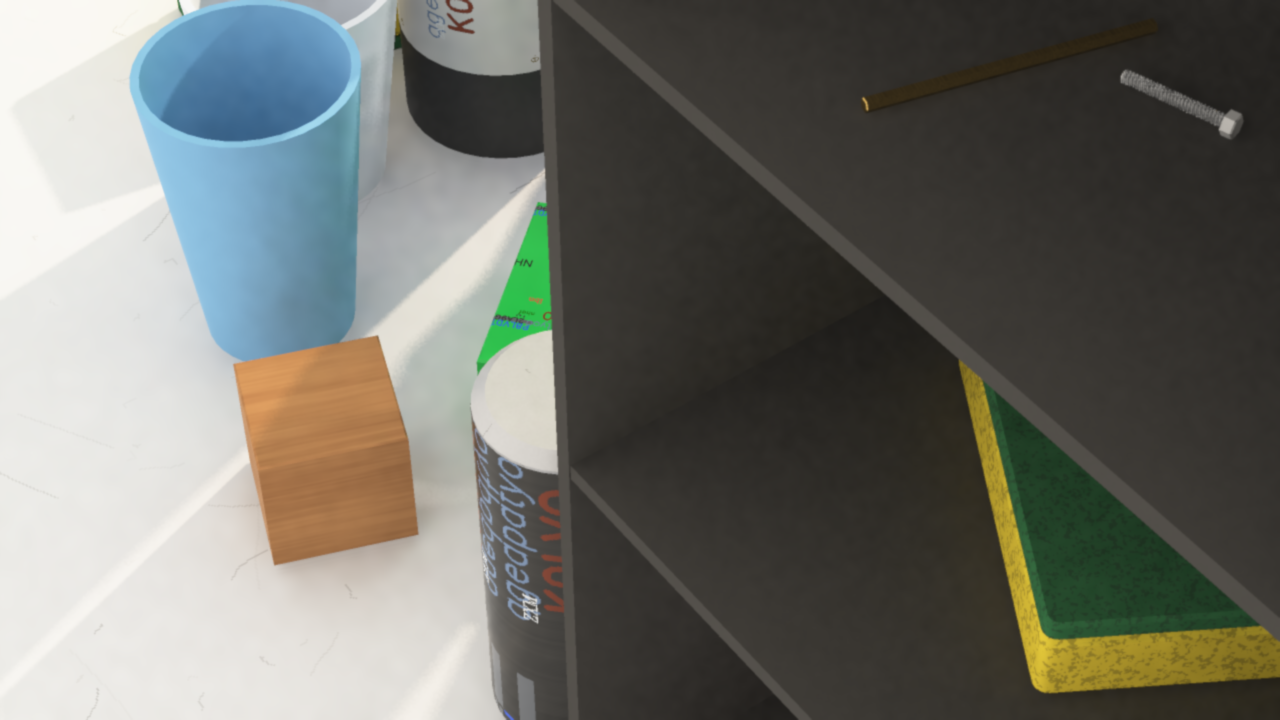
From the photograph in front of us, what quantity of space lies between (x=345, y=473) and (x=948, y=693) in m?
0.267

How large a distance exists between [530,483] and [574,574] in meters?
0.028

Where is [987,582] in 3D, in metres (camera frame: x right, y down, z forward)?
(0.083, 0.053, 0.621)

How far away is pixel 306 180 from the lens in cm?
82.4

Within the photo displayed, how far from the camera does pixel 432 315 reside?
90.6 centimetres

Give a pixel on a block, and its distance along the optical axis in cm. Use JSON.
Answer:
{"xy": [327, 449], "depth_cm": 79.9}

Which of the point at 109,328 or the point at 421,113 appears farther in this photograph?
the point at 421,113

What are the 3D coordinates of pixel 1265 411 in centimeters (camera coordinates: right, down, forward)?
(10.9, 0.9, 45.3)

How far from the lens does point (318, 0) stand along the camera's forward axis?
94.3cm

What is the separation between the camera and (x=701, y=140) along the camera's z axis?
601 mm

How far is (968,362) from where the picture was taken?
1.534 ft

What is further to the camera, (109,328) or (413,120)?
(413,120)

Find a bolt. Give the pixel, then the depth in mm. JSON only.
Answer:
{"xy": [1186, 104], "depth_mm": 506}

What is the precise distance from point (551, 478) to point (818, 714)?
12.1 centimetres

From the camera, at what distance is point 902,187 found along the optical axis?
494 millimetres

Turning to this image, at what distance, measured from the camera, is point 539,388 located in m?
0.697

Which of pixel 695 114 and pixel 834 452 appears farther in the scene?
pixel 834 452

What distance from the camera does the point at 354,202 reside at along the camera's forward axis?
0.861m

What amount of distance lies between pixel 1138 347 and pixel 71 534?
1.529 ft
